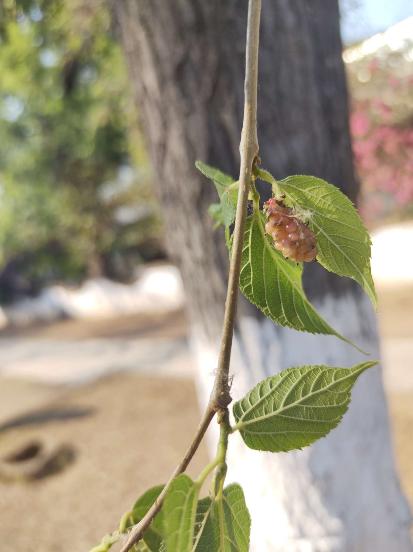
**Question:** How much distance lies between the unripe mulberry fruit @ <290, 232> and the surface at <293, 402>, point to point in cm?
**Answer:** roughly 4.5 cm

**Question:** What's the 3D distance the surface at <273, 243> to the surface at <288, 278> in cm?
**Answer:** Around 1.3 cm, point to point.

**Question:** Is the unripe mulberry fruit less than 14 cm away from where the picture was taken? Reply YES or NO.
**Answer:** NO

**Question:** What distance is the surface at <273, 243> from the camera at in cm?
**Answer:** Around 20.6 cm.

